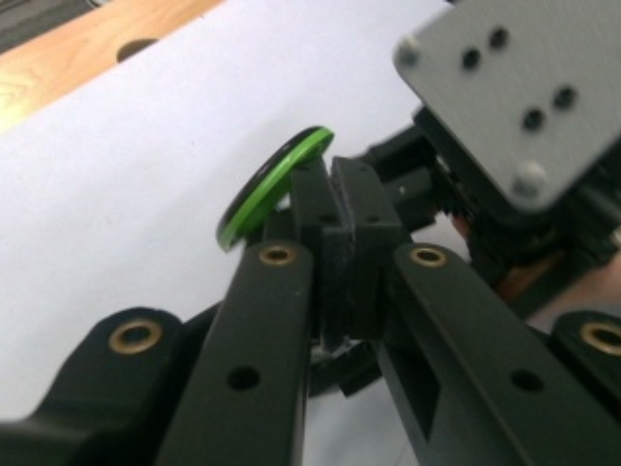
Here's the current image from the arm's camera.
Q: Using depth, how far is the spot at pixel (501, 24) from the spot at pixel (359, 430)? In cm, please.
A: 17.0
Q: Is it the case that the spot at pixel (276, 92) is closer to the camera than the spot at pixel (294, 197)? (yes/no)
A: No.
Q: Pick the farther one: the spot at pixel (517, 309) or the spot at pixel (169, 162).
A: spot at pixel (169, 162)
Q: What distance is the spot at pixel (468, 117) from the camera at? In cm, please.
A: 9.4
